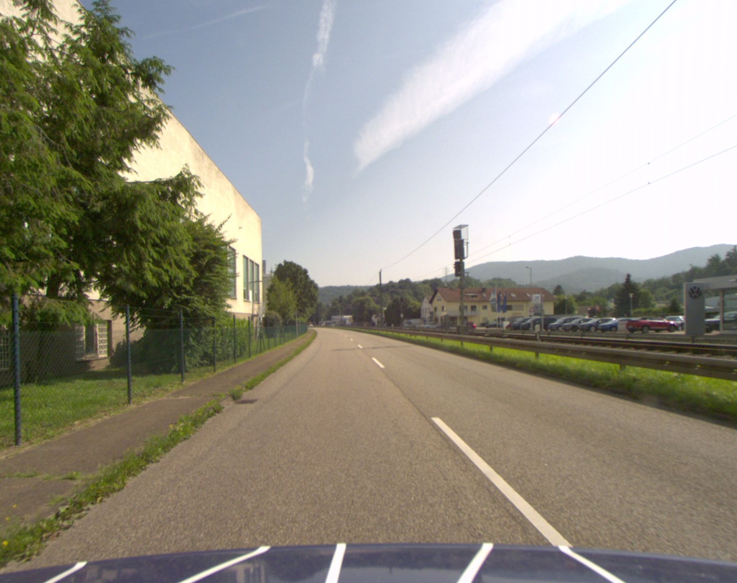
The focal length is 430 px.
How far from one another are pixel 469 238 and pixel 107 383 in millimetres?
22694

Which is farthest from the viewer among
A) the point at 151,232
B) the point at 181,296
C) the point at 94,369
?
the point at 94,369

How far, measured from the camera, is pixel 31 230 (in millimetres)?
5535

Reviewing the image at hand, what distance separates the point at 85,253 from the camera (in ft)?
25.9

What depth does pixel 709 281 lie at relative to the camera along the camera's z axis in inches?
1281

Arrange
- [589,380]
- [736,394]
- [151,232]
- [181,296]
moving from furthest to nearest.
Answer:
[181,296]
[589,380]
[151,232]
[736,394]

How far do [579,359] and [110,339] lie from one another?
15519 mm

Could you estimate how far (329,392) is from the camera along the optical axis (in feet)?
34.1

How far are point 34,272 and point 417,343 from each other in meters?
24.3

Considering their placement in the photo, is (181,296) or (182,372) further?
(181,296)

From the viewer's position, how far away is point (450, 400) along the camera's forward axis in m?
8.78

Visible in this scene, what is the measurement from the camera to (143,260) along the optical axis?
29.1 feet

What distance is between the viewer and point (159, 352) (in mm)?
12135

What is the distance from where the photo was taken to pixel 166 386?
10.4 m

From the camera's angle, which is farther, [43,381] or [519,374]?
[519,374]

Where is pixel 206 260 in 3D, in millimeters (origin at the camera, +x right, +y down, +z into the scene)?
(-4856, -892, 12655)

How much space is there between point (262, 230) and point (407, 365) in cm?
3264

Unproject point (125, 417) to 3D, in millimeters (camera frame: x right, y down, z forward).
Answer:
(-4336, 2226, 7258)

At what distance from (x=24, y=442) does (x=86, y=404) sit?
7.90 feet

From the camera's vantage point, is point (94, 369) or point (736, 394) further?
point (94, 369)

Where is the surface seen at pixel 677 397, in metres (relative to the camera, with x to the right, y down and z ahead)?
(5.12, 1.78, 7.47)

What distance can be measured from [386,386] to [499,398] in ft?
9.72

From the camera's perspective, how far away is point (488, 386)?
10365 mm
